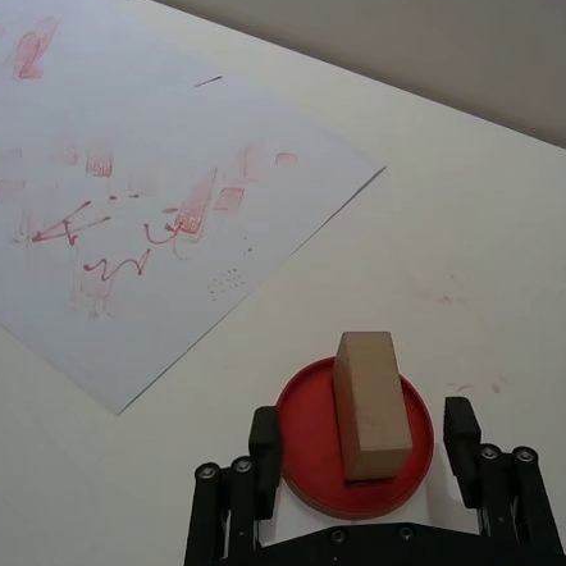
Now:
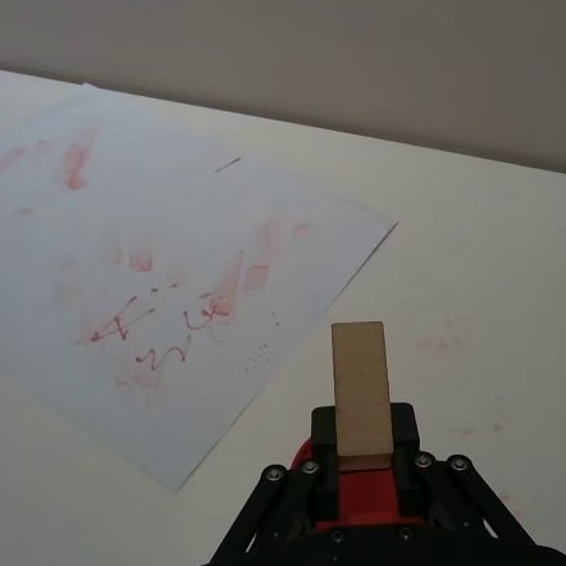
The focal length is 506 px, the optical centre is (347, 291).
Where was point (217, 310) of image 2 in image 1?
[183, 227]
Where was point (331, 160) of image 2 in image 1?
[321, 93]
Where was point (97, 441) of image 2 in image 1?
[29, 351]
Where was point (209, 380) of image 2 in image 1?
[168, 299]
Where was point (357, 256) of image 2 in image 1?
[343, 192]
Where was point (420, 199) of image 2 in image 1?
[413, 144]
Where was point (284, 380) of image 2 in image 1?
[253, 308]
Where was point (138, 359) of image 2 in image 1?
[87, 267]
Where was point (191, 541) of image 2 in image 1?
[132, 469]
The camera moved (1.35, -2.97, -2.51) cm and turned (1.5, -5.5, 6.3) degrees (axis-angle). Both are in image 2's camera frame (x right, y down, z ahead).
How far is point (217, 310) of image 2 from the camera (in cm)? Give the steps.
Match in image 1: (183, 227)
Lens distortion: small
Without the rotation = (183, 227) rotated by (-1.5, 5.5, -6.3) degrees = (230, 257)
Shift in y = 257 - 310 = -53 px
Pixels from centre = 257 - 291 = -34 px
Depth = (focal length * move down - pixels from centre * move ahead) / shift = (506 * (-2.97) - (-34) * (-2.51)) / (-53) = (-1502.82 - 85.34) / (-53) = -1588.16 / (-53) = 30.0 cm
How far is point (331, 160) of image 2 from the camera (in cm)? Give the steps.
Match in image 1: (321, 93)
Lens distortion: small
Without the rotation = (321, 93) rotated by (-1.5, 5.5, -6.3) degrees = (349, 110)
Shift in y = 110 - 160 = -50 px
Pixels from centre = 110 - 291 = -181 px
Depth = (focal length * move down - pixels from centre * move ahead) / shift = (506 * (-2.97) - (-181) * (-2.51)) / (-50) = (-1502.82 - 454.31) / (-50) = -1957.13 / (-50) = 39.1 cm
